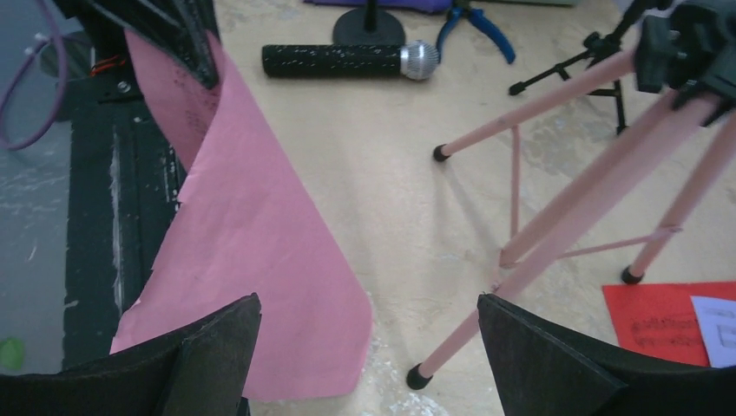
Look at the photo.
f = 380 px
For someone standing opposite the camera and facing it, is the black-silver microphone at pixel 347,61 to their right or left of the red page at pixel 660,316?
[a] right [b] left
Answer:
a
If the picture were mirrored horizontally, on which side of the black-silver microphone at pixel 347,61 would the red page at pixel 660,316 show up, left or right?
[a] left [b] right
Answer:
a
